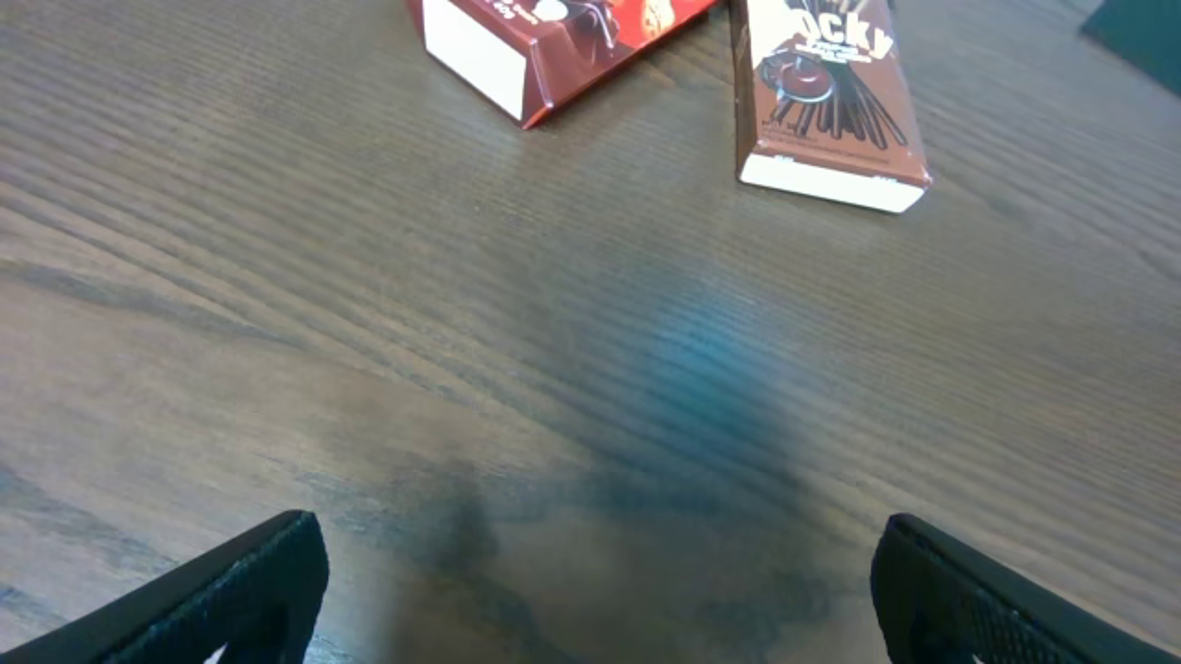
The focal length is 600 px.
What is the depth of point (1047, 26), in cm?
37.5
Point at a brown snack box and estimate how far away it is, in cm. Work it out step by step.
Pixel: (831, 144)
Edge pixels: (737, 109), (911, 101)
Size in the image = √((911 − 737)² + (109 − 101)²) = 174 px
True size ≈ 7.6 cm
Depth = focal length × true size / size in the image = 600 × 7.6 / 174 = 26.2 cm
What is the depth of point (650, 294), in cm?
22.1
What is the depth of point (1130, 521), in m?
0.216
